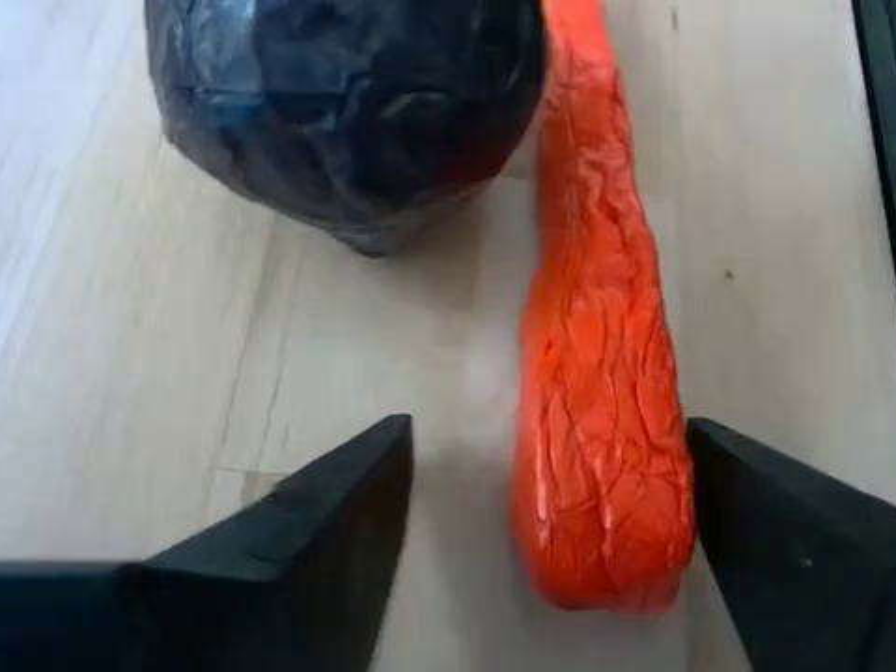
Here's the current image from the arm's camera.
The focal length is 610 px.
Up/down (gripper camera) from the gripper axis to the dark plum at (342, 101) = Up
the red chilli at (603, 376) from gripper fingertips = 0.021 m
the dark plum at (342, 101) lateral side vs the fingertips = Left
